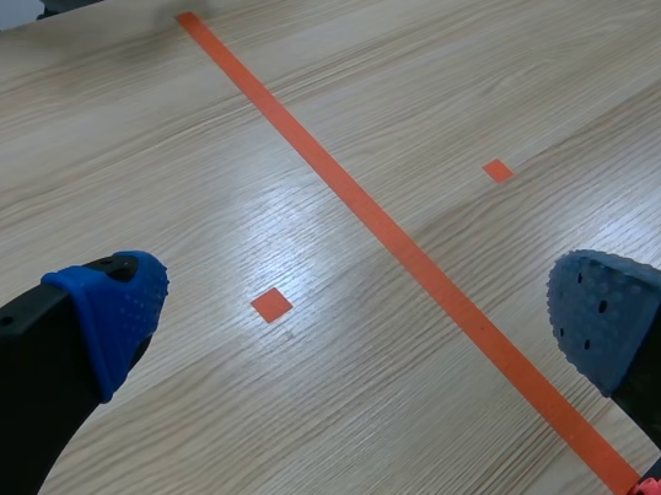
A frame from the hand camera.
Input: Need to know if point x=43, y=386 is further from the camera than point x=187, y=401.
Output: no
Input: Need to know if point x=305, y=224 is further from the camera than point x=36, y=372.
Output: yes
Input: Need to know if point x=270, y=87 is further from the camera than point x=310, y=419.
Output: yes
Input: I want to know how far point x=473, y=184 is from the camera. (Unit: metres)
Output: 0.376 m
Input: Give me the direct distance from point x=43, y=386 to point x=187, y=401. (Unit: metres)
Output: 0.214 m
